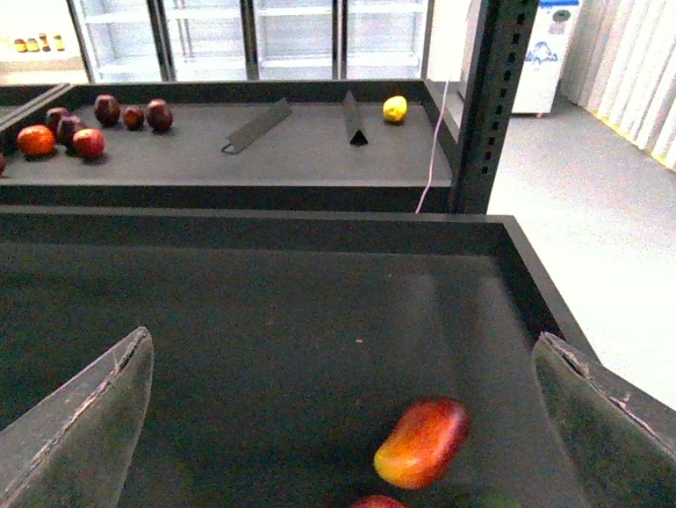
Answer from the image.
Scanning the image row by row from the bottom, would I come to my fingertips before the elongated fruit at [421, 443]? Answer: no
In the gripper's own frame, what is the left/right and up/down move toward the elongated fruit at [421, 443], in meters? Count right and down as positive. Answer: [+0.107, +0.331]
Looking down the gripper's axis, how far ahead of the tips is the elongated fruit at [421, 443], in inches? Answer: 8.7
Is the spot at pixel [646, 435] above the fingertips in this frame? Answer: no
